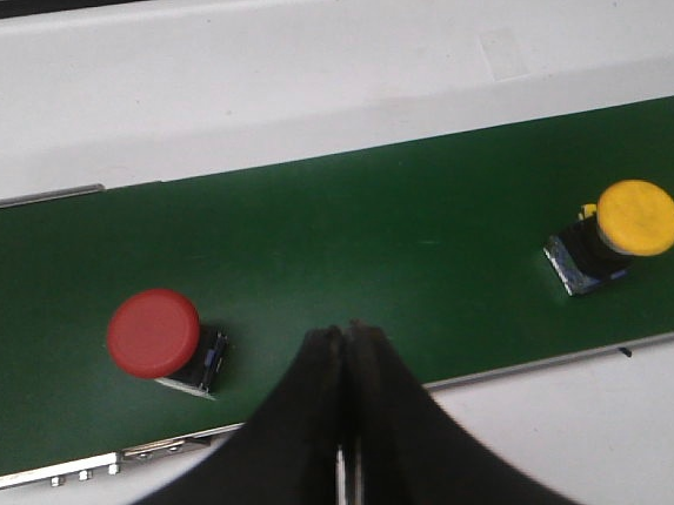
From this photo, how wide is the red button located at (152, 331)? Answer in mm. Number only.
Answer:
41
